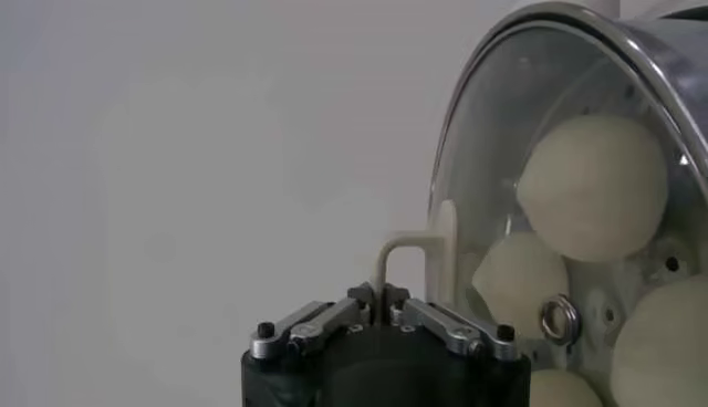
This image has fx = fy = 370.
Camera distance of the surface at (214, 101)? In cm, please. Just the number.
46.5

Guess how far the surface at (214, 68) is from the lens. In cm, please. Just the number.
46.1

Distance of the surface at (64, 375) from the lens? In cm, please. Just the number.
49.1

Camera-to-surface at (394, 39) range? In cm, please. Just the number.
46.6

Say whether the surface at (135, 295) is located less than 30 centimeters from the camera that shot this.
No

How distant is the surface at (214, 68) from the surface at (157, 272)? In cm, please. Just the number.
27.9

